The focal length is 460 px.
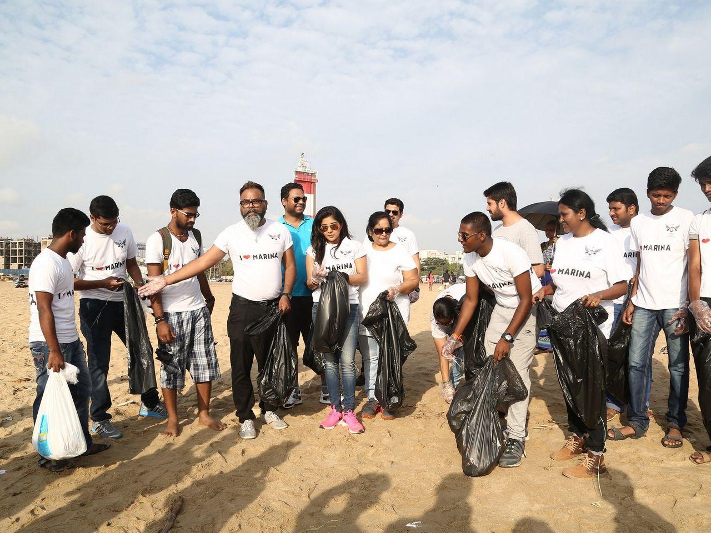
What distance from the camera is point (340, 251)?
4.06 metres

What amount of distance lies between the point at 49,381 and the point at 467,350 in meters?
3.11

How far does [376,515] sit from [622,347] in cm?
240

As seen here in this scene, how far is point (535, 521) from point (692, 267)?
6.87ft

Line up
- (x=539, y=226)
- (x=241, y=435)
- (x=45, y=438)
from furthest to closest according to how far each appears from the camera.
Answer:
1. (x=539, y=226)
2. (x=241, y=435)
3. (x=45, y=438)

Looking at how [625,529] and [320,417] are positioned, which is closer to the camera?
[625,529]

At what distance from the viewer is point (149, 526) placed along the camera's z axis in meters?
2.60

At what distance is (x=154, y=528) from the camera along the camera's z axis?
2581 millimetres

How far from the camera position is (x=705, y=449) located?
11.0ft

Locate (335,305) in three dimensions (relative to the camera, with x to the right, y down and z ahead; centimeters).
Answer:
(-17, 33, 383)

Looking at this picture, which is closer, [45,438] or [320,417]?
[45,438]

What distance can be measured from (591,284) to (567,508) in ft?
5.45

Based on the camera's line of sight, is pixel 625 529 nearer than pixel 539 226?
Yes

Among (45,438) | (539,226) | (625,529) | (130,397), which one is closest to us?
(625,529)

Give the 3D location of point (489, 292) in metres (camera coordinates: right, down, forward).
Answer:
(1.12, 0.22, 3.80)

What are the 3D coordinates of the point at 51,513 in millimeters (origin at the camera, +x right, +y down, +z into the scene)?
(-1800, 1467, 2764)

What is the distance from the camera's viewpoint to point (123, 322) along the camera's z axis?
163 inches

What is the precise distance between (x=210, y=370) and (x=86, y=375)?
0.98 meters

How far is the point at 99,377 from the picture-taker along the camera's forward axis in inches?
156

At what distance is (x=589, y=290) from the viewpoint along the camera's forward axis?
354cm

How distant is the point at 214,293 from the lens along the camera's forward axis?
2827 centimetres

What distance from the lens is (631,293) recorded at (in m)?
3.81

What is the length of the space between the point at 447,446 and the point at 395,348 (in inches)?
35.9
